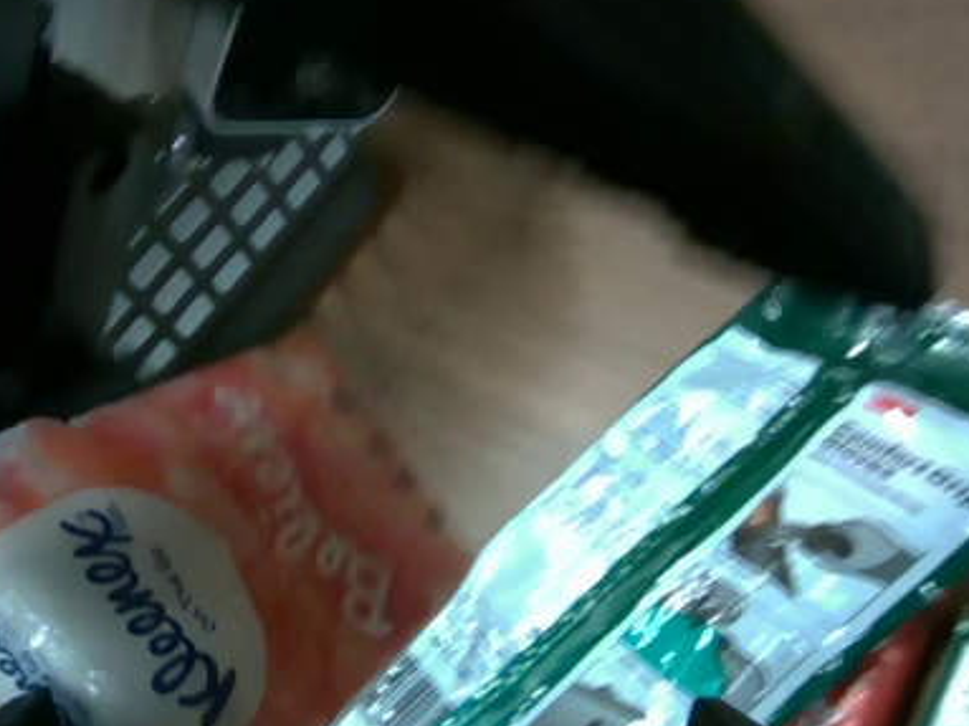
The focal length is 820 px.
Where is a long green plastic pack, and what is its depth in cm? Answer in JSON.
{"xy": [841, 454], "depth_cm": 28.1}
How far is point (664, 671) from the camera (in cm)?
27.6
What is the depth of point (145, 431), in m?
0.10
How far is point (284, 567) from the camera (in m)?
0.10
